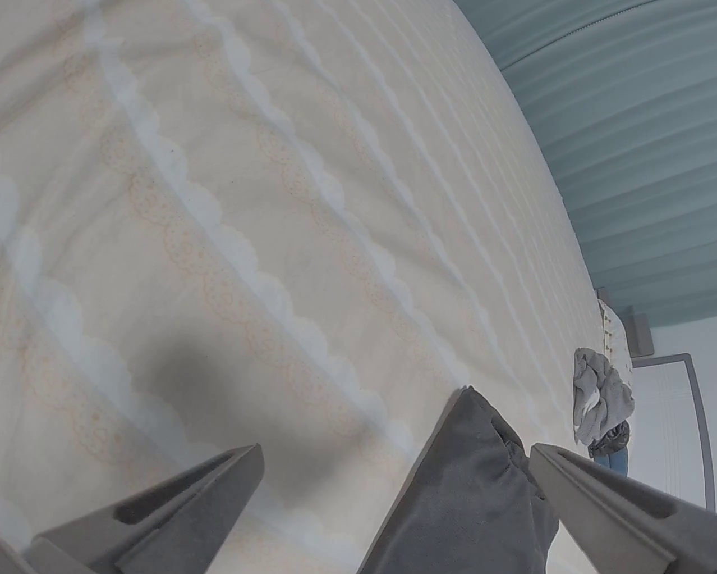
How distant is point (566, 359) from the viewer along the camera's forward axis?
49.1 centimetres

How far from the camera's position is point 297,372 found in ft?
0.47

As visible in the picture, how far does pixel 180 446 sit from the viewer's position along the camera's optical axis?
9.8 cm

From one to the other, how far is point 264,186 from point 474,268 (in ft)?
0.73

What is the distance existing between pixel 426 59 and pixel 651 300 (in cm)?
187.7

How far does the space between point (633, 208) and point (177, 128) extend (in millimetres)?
1749

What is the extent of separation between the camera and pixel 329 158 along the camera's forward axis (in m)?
0.20

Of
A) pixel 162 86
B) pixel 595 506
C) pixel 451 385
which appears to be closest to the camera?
pixel 595 506

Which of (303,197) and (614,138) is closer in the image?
(303,197)

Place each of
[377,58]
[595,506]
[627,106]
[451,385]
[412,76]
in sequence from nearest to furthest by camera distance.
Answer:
[595,506], [451,385], [377,58], [412,76], [627,106]

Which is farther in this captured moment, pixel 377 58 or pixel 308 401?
pixel 377 58

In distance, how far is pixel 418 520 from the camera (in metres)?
0.14

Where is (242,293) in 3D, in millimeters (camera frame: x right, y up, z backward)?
(-56, -3, -137)

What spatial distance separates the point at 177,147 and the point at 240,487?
0.15 meters

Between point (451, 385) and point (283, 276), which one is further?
point (451, 385)

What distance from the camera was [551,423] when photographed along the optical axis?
0.36 meters

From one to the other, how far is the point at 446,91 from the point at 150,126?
0.41 metres

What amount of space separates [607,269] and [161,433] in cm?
192.7

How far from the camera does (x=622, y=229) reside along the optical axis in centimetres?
114.2

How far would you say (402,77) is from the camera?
302 mm

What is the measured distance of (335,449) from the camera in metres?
0.14

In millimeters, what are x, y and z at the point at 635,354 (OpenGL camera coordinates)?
(1573, -357, -1193)

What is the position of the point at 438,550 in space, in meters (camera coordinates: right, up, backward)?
(0.050, -0.179, -0.147)
